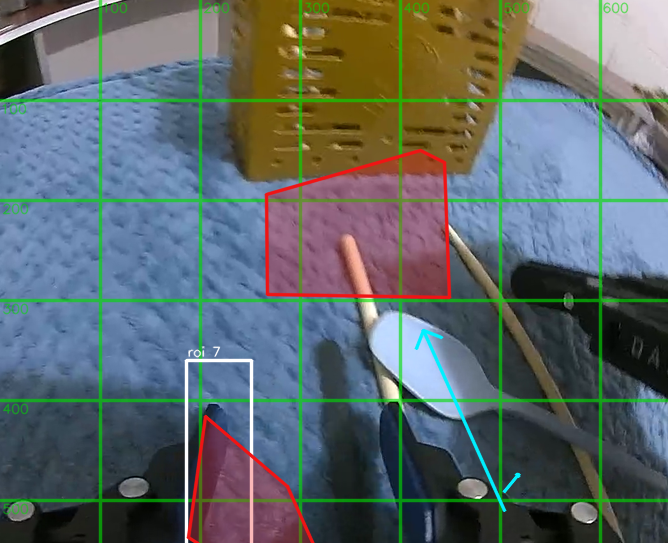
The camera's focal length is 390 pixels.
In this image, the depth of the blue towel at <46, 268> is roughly 6 inches.
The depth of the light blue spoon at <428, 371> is 6 inches.
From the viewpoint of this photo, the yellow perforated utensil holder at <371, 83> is 7 inches away.
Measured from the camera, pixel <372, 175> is 9 inches away.
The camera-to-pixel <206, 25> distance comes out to 38 inches.
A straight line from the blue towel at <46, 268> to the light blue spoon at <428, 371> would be 7 inches long.
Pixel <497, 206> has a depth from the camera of 9 inches.
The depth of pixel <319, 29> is 6 inches.
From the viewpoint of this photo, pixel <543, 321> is 7 inches away.
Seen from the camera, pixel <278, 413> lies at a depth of 5 inches.
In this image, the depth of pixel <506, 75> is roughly 8 inches.
